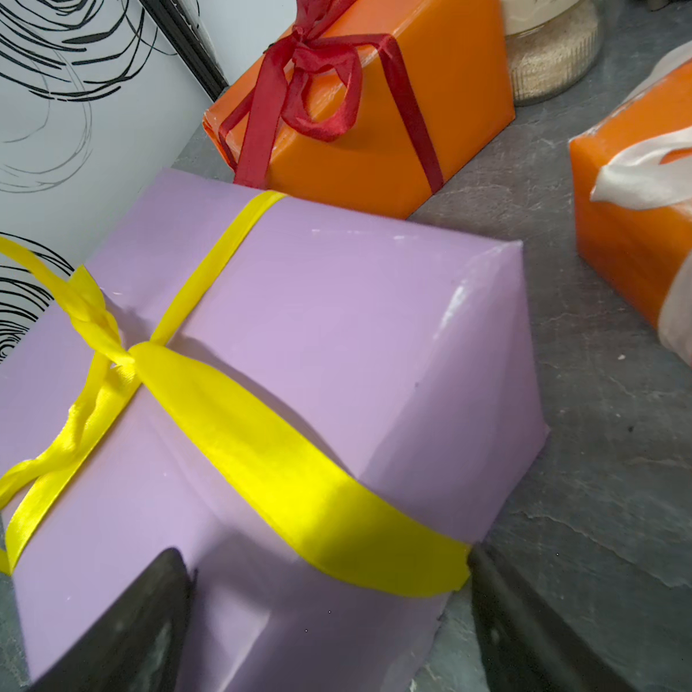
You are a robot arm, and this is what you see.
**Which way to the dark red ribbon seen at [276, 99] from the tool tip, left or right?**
left

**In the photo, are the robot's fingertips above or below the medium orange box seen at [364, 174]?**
below

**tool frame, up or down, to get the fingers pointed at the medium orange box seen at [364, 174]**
up

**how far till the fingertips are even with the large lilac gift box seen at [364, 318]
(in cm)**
3.7

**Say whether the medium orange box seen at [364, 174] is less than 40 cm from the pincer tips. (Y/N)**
Y

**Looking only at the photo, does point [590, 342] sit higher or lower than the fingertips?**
higher

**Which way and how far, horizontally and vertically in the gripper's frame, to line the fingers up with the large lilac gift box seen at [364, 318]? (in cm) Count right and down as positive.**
0.9, -4.6

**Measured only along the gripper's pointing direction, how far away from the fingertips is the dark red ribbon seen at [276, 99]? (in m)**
0.213

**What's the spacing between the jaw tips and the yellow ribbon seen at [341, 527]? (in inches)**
0.5

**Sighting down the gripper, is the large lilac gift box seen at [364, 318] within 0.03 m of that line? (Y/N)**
N

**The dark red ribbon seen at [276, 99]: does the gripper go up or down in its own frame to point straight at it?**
up

